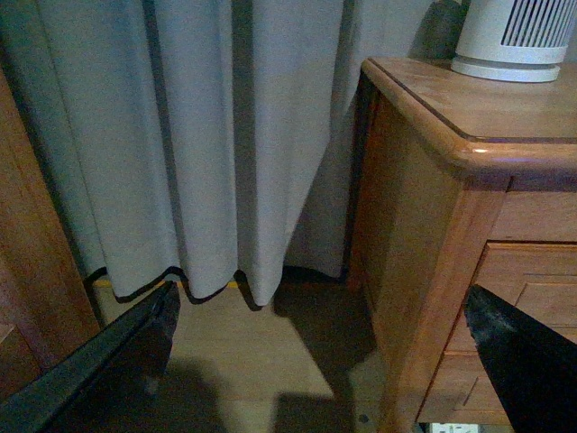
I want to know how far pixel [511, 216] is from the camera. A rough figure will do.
306 millimeters
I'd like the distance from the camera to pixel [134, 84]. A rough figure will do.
573 millimeters
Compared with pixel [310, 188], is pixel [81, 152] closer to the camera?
Yep
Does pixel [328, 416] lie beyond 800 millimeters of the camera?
Nope
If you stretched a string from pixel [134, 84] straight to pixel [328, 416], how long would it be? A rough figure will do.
634 millimeters
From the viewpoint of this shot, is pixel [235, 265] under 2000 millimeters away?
Yep
